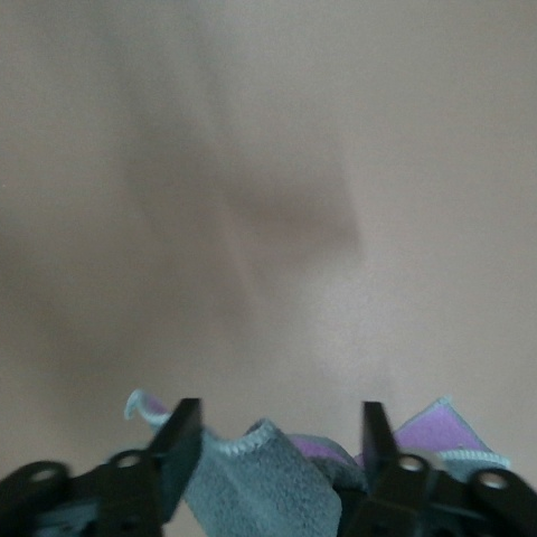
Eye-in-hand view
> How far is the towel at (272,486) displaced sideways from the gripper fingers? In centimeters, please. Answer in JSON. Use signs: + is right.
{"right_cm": -0.2}
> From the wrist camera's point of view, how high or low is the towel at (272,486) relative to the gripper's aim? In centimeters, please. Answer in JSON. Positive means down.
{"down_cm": 1.0}
